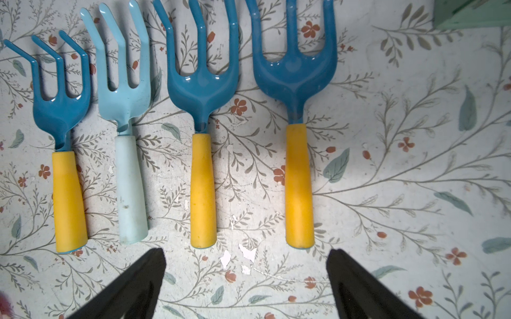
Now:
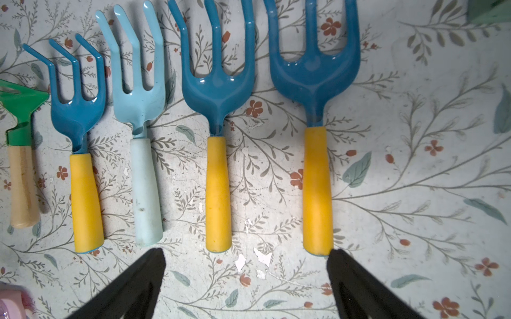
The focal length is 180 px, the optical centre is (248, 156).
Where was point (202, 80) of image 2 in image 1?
[187, 79]
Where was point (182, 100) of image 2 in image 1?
[168, 98]
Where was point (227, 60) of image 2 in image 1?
[212, 59]
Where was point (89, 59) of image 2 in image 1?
[74, 56]
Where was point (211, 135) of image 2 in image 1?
[196, 132]
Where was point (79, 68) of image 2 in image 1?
[63, 65]
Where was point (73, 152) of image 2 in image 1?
[56, 150]
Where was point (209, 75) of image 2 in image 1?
[194, 74]
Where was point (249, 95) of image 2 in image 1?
[233, 93]
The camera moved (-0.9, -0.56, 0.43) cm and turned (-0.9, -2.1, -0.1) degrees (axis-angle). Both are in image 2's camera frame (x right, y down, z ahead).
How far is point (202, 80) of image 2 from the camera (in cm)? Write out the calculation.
Match in image 1: (187, 79)
Lens distortion: small, but non-square pixels can throw off triangulation
Depth by eye ≈ 17.6 cm
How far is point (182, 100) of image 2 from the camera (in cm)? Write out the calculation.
Match in image 1: (168, 98)
Lens distortion: small
Corrected for the turn = (168, 98) rotated by (0.9, 2.1, 0.1) degrees = (175, 96)
Shift in x = 175 − 182 = -7 px, too small to triangulate
Depth by eye ≈ 18.9 cm
